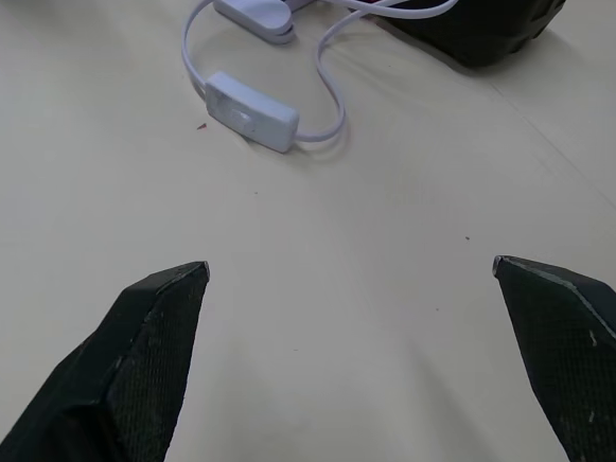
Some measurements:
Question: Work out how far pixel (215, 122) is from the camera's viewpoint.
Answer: 252 mm

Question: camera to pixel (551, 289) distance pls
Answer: 78 mm

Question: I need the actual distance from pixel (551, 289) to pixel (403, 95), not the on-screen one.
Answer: 247 mm

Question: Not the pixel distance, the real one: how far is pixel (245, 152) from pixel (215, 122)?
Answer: 29 mm

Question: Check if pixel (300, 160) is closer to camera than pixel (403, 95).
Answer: Yes

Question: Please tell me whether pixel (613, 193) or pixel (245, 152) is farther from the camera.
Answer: Pixel (613, 193)

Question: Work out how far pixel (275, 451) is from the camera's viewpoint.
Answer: 132 mm

